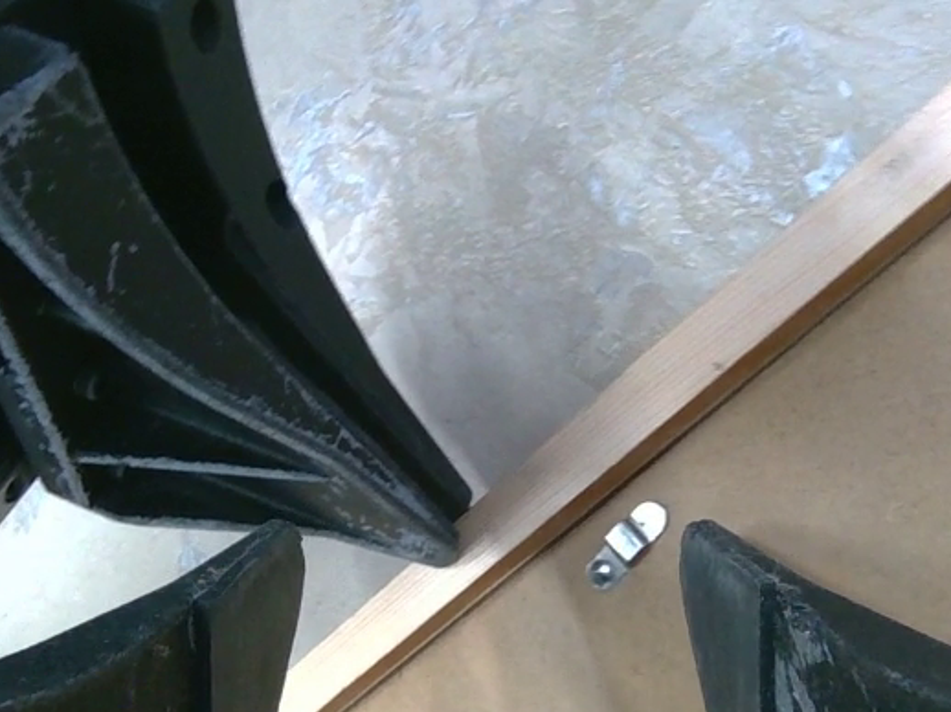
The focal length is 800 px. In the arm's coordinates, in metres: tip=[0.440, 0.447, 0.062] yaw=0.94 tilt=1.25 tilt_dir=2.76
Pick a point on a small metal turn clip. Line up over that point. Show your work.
Small metal turn clip: pixel (625, 545)
Going straight down, the gripper lands at: (576, 554)
Error right in the picture ≈ 0.012 m
Error up in the picture ≈ 0.001 m
Picture right, in the arm's axes = (cos(yaw), sin(yaw)) = (cos(0.94), sin(0.94)) = (0.590, 0.808)
Picture up, in the arm's axes = (-sin(yaw), cos(yaw)) = (-0.808, 0.590)
Move = error right · picture right + error up · picture up = 0.012 · (0.590, 0.808) + 0.001 · (-0.808, 0.590) = (0.006, 0.010) m
Target = tip + move = (0.440, 0.447) + (0.006, 0.010) = (0.446, 0.457) m
Length of the move = √(0.006² + 0.010²) = 0.012 m
Lined up before the move (within 0.02 m)? 0.012 < 0.02, so yes
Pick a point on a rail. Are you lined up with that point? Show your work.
Rail: pixel (735, 331)
Going straight down, the gripper lands at: (576, 554)
Error right in the picture ≈ 0.042 m
Error up in the picture ≈ 0.038 m
Picture right, in the arm's axes = (cos(yaw), sin(yaw)) = (cos(0.94), sin(0.94)) = (0.590, 0.808)
Picture up, in the arm's axes = (-sin(yaw), cos(yaw)) = (-0.808, 0.590)
Move = error right · picture right + error up · picture up = 0.042 · (0.590, 0.808) + 0.038 · (-0.808, 0.590) = (-0.006, 0.056) m
Target = tip + move = (0.440, 0.447) + (-0.006, 0.056) = (0.434, 0.503) m
Length of the move = √((-0.006)² + 0.056²) = 0.056 m
Lined up (within 0.02 m)? 0.056 ≥ 0.02, so no
